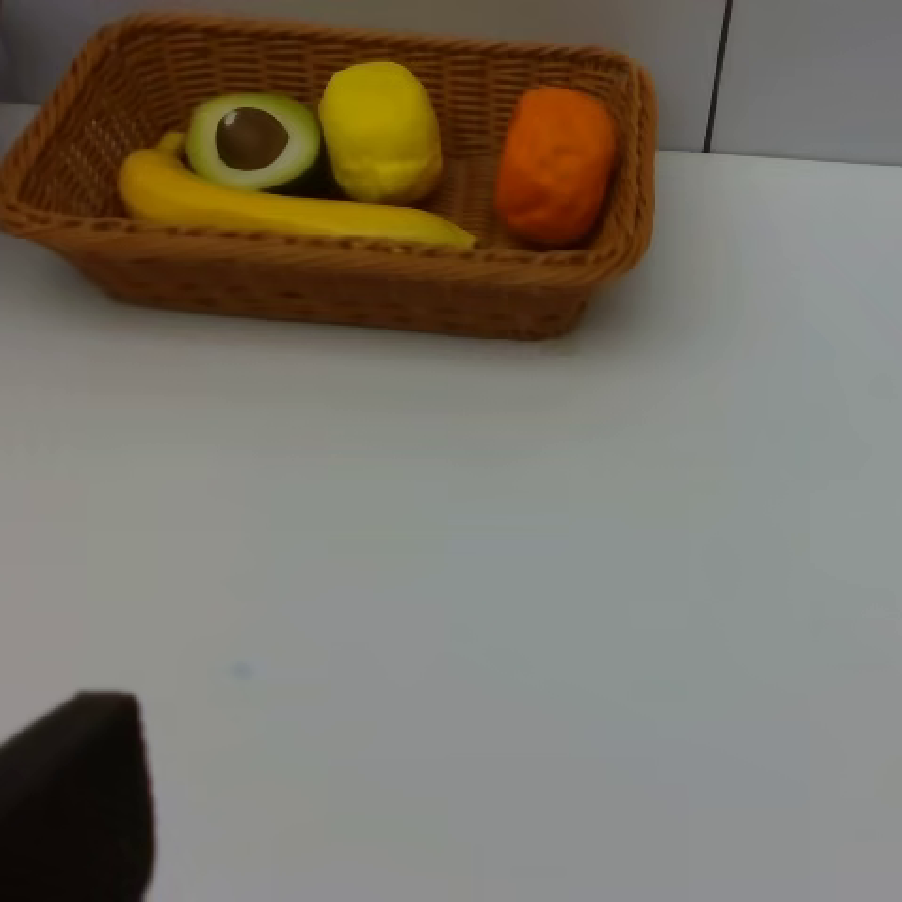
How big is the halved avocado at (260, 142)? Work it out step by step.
True size ≈ 6.8 cm
Endpoints: (187, 142), (321, 142)
Apparent size = 321 − 187 = 134 px
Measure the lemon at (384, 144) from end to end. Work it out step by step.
True size ≈ 7.2 cm
Endpoints: (365, 65), (399, 204)
Apparent size = √((399 − 365)² + (204 − 65)²) = 143 px
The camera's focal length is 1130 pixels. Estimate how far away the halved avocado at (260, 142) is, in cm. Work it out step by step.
Distance = focal length × true size ÷ apparent size = 1130 × 6.8 ÷ 134 = 57.3 cm
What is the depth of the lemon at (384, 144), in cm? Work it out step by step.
Distance = focal length × true size ÷ apparent size = 1130 × 7.2 ÷ 143 = 56.9 cm
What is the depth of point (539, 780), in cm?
40.1
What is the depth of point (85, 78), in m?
0.57
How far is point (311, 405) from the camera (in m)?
0.52
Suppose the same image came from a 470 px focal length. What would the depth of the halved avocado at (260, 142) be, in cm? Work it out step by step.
Distance = focal length × true size ÷ apparent size = 470 × 6.8 ÷ 134 = 23.9 cm
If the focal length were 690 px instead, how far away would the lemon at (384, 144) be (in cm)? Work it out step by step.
Distance = focal length × true size ÷ apparent size = 690 × 7.2 ÷ 143 = 34.7 cm
